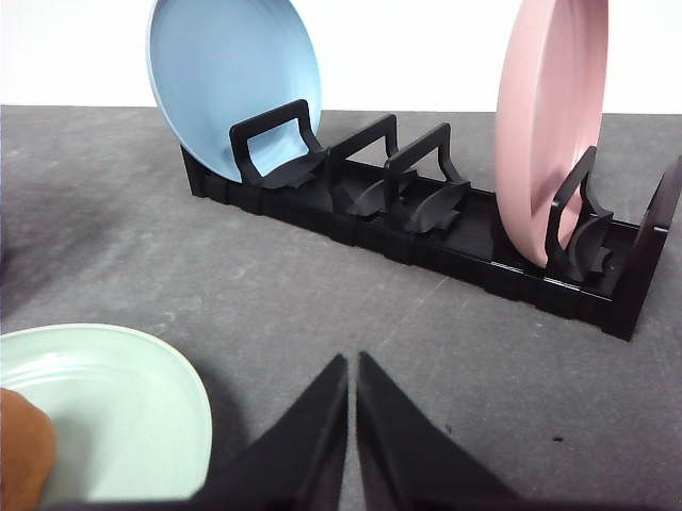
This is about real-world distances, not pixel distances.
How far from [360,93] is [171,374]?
0.55m

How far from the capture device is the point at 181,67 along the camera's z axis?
41.6 cm

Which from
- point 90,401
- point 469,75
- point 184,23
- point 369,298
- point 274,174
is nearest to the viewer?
point 90,401

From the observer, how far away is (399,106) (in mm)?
705

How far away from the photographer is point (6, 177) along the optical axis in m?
0.54

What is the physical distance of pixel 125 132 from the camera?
2.166 ft

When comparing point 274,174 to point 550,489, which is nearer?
point 550,489

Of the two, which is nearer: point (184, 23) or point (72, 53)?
point (184, 23)

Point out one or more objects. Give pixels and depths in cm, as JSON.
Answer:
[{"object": "pink plate", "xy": [548, 121], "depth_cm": 35.5}]

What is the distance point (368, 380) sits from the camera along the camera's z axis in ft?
0.35

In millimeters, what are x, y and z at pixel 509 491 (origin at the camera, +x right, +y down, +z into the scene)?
(23, 34, 69)

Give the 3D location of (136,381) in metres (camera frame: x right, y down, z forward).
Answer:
(-0.118, 0.071, 0.268)

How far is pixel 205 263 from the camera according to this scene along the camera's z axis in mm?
383

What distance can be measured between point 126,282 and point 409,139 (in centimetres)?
37.6

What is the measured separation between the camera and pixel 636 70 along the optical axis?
2.044 ft

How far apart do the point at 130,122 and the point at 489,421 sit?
2.127 feet

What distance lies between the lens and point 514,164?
254 mm

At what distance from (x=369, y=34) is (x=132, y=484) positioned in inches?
23.98
